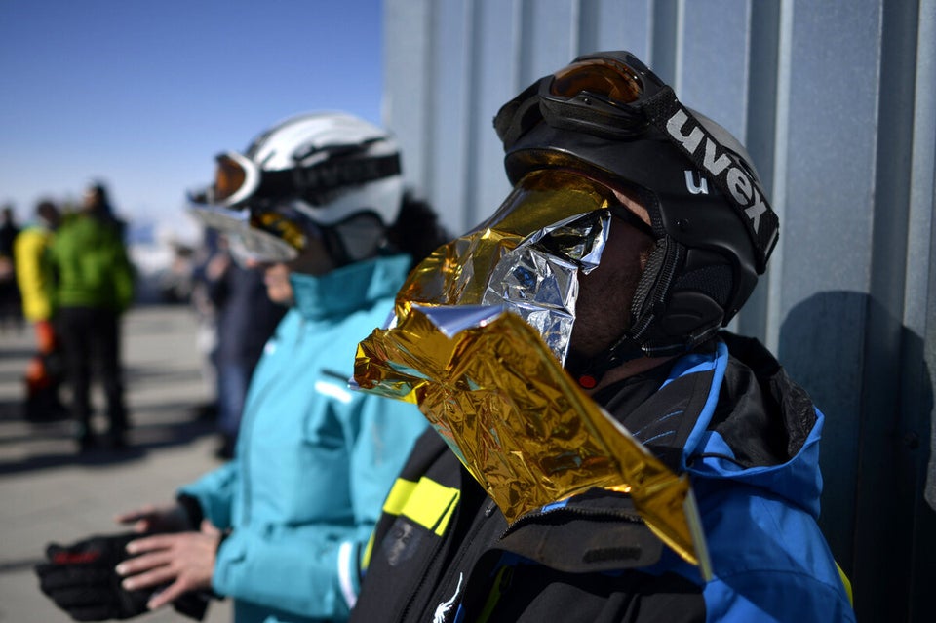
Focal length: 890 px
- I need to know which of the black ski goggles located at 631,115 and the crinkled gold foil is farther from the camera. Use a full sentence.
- Of the black ski goggles located at 631,115 and the crinkled gold foil, the one sitting further away is the black ski goggles.
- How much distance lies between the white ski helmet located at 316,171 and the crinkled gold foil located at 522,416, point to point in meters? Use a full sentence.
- As the crow flies, the white ski helmet located at 316,171 to the crinkled gold foil located at 522,416 is 0.606m.
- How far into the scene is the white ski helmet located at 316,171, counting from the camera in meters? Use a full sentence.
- Relative to the camera, the white ski helmet located at 316,171 sits at a depth of 1.149m.
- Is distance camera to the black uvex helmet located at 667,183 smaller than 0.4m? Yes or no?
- No.
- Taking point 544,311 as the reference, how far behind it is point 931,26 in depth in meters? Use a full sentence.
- Seen from the camera, point 931,26 lies further off than point 544,311 by about 0.113m.
